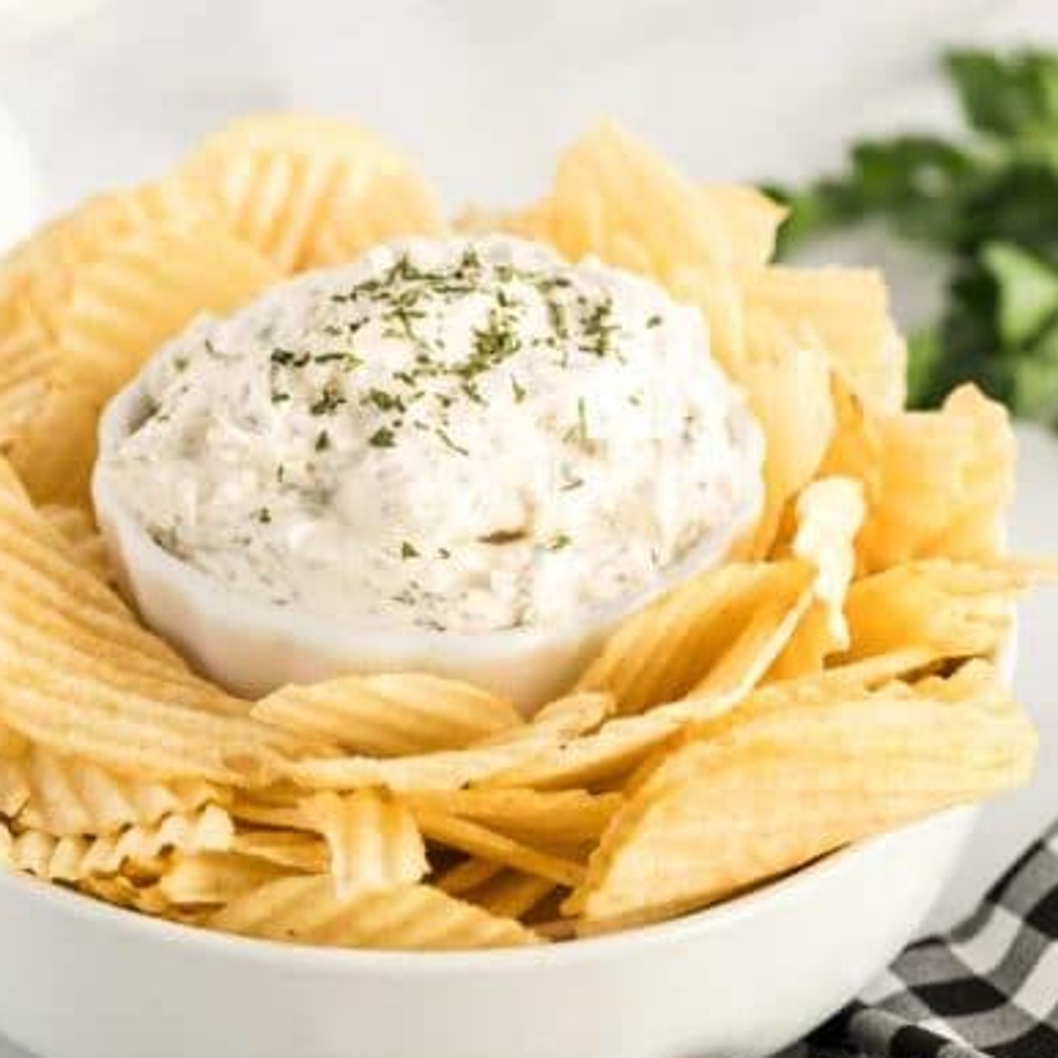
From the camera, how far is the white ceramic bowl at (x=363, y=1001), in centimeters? 62.2 cm
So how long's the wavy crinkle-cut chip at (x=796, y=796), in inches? 2.9 in
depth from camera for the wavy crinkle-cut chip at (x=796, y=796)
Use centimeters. 62.9 cm
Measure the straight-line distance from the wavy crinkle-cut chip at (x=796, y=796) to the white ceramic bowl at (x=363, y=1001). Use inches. 2.8 in
